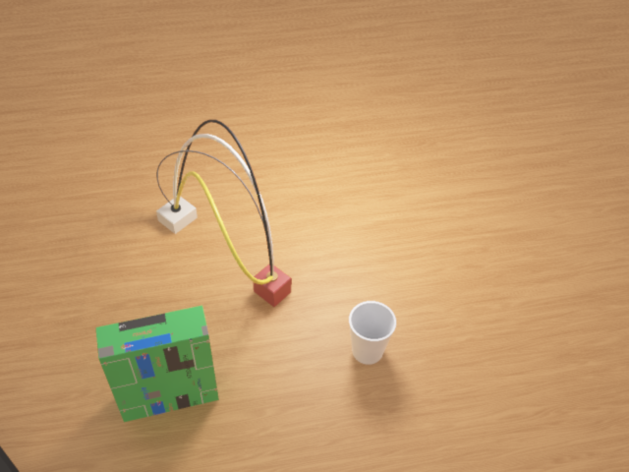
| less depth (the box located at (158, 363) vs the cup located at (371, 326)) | The box. |
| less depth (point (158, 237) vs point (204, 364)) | Point (204, 364). |
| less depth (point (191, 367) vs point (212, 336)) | Point (191, 367). |
